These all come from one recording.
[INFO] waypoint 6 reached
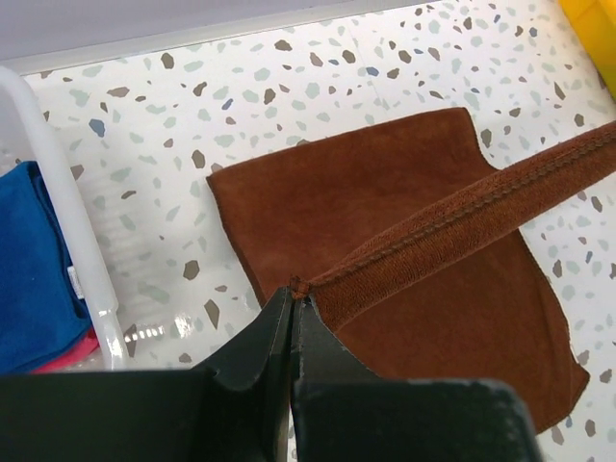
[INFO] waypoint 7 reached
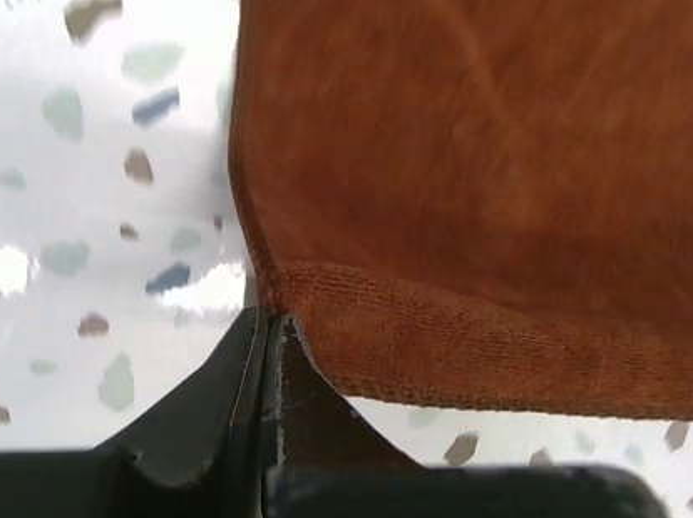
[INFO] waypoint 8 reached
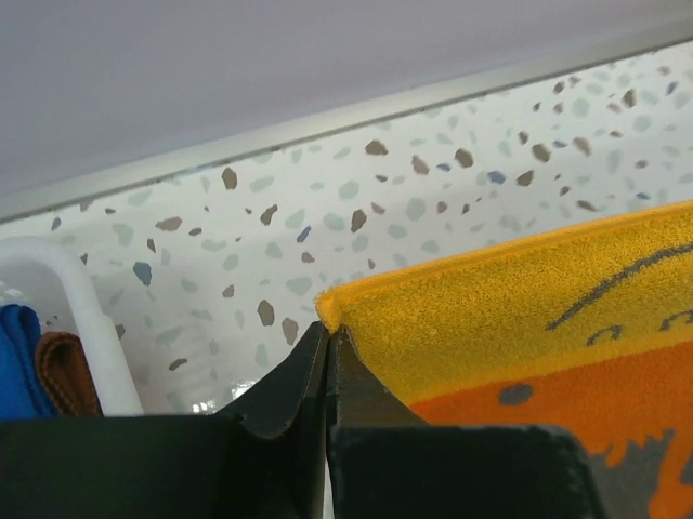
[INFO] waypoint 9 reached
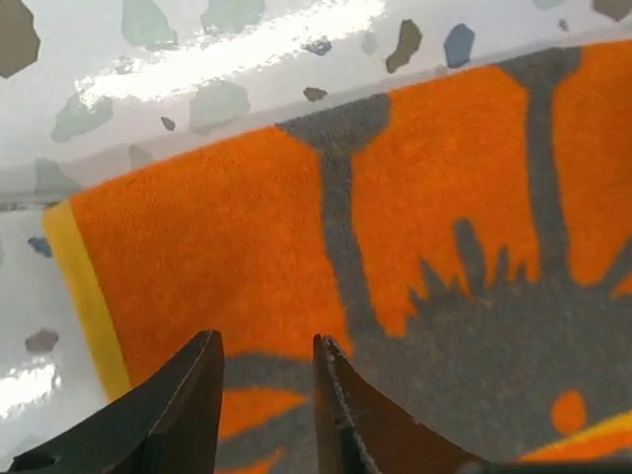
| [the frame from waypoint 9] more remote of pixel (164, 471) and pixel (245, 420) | pixel (245, 420) |
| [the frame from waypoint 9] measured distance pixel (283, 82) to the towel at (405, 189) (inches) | 2.2 |
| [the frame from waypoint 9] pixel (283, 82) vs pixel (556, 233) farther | pixel (556, 233) |
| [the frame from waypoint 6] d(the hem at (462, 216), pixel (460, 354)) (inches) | 9.7 |
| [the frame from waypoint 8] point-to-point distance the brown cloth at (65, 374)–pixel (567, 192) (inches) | 15.5 |
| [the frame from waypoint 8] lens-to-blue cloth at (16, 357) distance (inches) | 9.3 |
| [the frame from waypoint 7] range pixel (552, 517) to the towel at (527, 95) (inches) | 8.8 |
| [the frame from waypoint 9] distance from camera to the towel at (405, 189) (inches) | 8.0 |
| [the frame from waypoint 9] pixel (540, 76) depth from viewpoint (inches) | 8.3 |
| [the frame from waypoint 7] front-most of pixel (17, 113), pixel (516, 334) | pixel (17, 113) |
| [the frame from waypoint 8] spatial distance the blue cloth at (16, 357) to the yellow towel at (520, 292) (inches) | 10.5 |
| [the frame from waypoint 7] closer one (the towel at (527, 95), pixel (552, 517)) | pixel (552, 517) |
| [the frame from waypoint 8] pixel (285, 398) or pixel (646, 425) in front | pixel (285, 398) |
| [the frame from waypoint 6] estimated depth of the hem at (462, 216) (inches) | 6.8 |
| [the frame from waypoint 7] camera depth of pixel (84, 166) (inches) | 7.9 |
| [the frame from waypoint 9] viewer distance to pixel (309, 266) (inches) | 7.7 |
